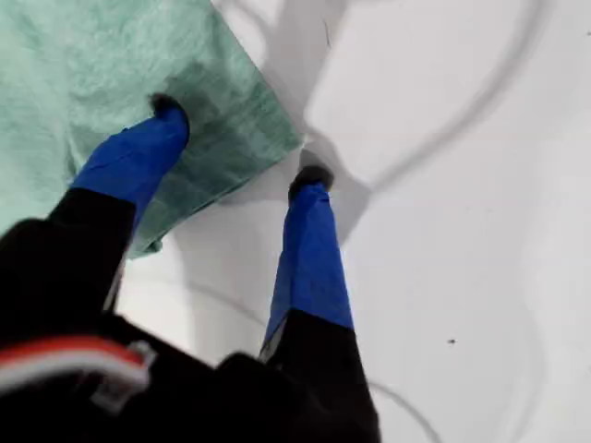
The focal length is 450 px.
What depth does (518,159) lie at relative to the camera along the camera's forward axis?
170mm

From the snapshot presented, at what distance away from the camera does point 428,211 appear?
18.8cm

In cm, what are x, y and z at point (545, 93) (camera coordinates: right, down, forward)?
(8.8, -4.5, 15.9)

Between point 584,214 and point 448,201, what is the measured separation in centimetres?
4.8

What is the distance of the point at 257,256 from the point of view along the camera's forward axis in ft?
0.71

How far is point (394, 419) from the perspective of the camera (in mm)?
241

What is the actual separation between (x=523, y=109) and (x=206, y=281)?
162 mm

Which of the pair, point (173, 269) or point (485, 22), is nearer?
point (485, 22)

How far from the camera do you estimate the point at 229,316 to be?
243 millimetres

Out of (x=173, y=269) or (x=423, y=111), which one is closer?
(x=423, y=111)

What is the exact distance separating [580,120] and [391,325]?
0.11 m

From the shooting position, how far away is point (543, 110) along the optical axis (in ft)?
0.53

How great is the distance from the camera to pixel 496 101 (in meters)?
0.16

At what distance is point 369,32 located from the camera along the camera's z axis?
0.17m

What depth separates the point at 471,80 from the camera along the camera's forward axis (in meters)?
0.16

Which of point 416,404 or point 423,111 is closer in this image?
point 423,111

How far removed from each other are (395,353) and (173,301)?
0.12 meters

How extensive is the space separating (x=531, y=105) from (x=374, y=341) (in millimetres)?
123

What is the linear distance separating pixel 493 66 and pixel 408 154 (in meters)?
0.04

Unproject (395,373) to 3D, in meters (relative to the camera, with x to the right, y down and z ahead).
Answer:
(0.051, 0.076, 0.227)

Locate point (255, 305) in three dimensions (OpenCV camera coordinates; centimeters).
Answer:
(-1.9, 4.3, 23.2)
